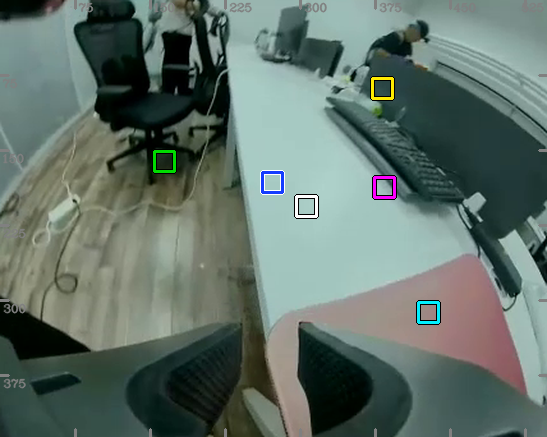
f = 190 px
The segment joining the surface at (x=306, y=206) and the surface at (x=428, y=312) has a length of 18.5 cm.
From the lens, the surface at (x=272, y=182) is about 24.1 cm away.
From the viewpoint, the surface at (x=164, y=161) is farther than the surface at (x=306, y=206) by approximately 113.3 cm.
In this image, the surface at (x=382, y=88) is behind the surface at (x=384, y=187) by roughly 33.1 cm.
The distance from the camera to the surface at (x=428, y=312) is 16.2 cm.
